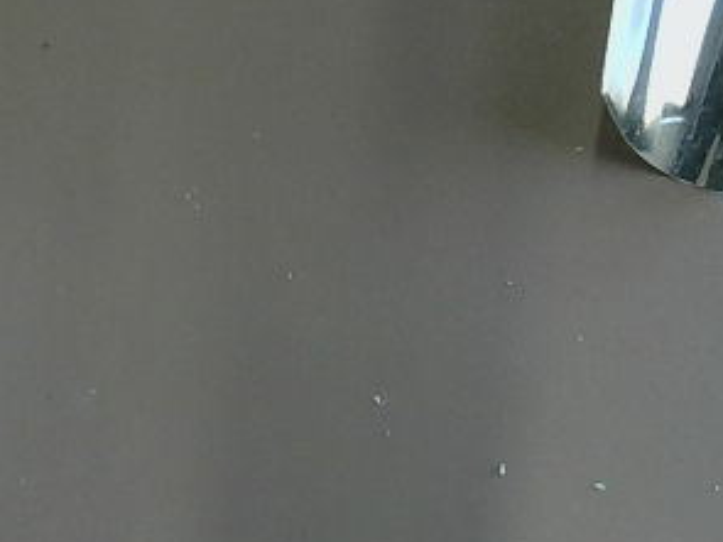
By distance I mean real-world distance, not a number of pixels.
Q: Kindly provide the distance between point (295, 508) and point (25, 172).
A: They're about 13.4 cm apart.
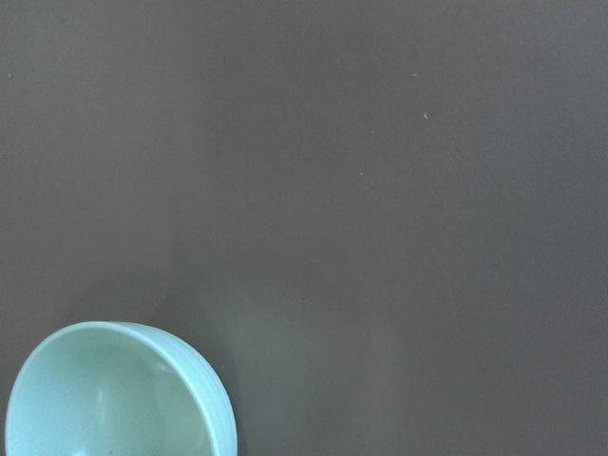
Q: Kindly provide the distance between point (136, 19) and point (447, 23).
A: They're about 19.2 cm apart.
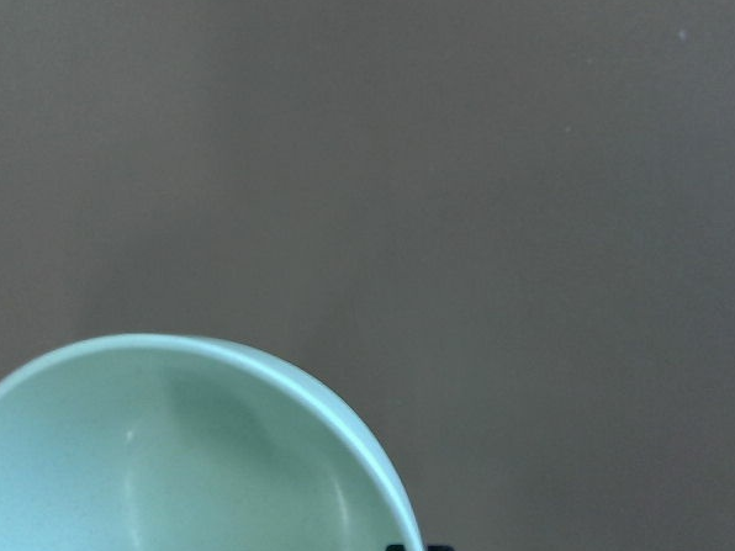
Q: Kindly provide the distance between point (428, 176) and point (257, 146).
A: They're about 7.0 cm apart.
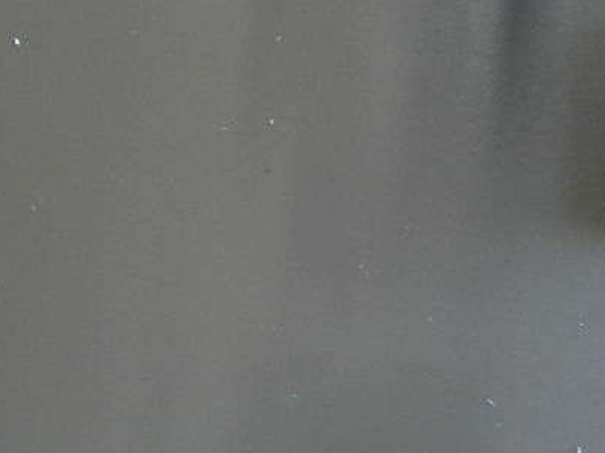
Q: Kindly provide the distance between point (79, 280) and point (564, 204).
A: They're about 23.5 cm apart.
